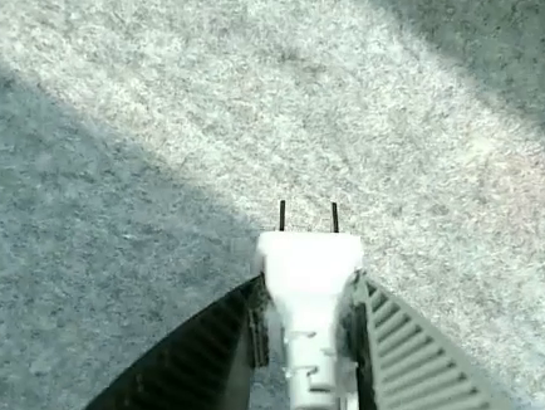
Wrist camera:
depth of the point at 273,380 - 22.2 centimeters.
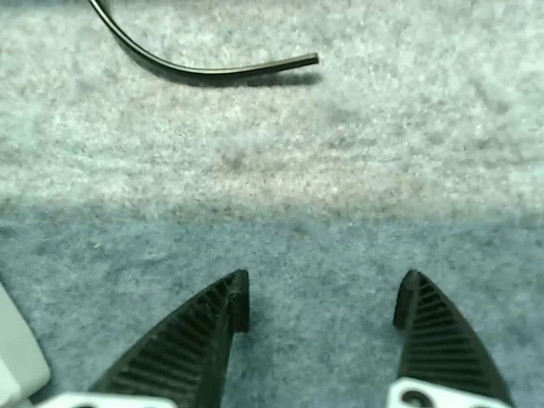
depth of the point at 173,13 - 15.2 centimeters.
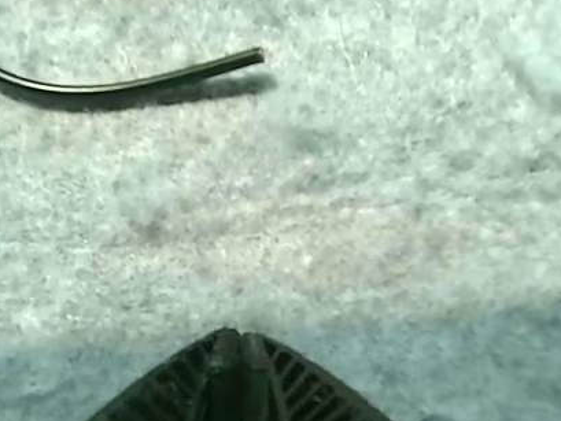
depth of the point at 21,92 - 15.7 centimeters.
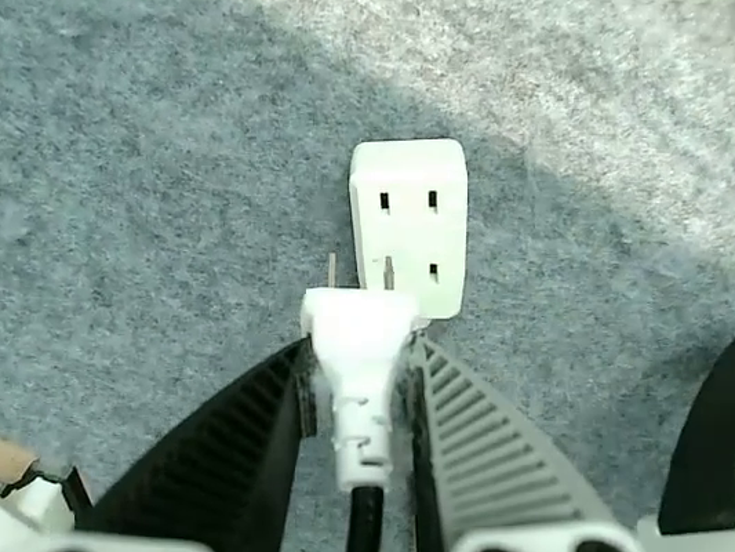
depth of the point at 680,48 - 15.2 centimeters.
